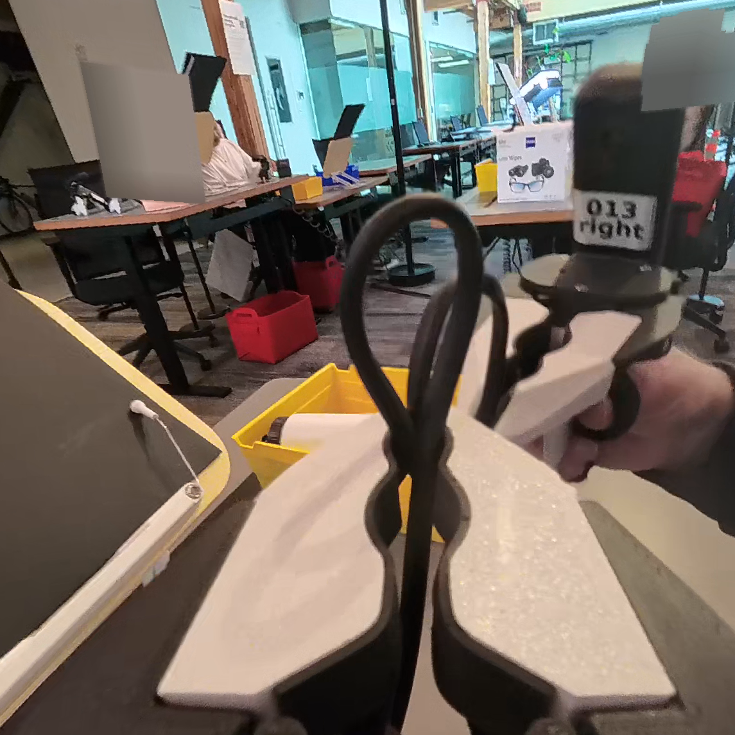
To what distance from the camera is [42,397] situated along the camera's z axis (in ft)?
1.293

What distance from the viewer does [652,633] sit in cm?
6.1

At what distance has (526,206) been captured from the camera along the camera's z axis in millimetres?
1850

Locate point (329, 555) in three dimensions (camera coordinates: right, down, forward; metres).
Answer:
(-0.005, 0.031, 0.080)

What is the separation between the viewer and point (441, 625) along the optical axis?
0.222ft

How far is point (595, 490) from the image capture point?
1.842 feet

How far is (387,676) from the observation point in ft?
0.225

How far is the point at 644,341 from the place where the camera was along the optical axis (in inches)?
7.94

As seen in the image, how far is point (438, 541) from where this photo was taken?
0.522 m

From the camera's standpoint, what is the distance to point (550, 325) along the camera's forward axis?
0.232 meters
